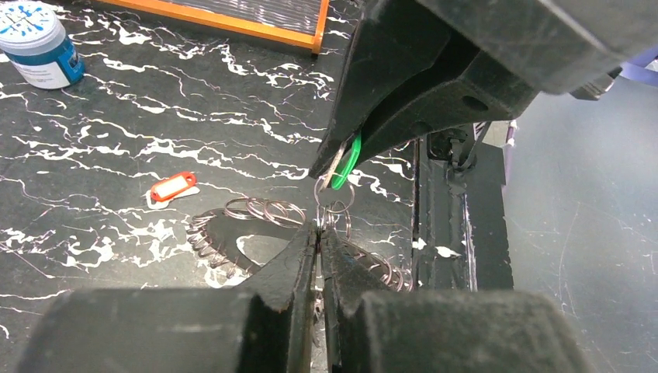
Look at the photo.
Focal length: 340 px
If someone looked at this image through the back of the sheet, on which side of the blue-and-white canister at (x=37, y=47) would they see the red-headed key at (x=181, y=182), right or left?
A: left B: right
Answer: A
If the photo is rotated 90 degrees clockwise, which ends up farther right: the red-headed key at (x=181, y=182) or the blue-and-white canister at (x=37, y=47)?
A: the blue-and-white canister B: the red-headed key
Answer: A
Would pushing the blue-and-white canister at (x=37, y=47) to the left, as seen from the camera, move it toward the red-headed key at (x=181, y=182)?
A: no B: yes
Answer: A
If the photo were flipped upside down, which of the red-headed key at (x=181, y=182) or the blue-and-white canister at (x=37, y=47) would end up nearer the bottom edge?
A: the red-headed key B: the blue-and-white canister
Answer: B
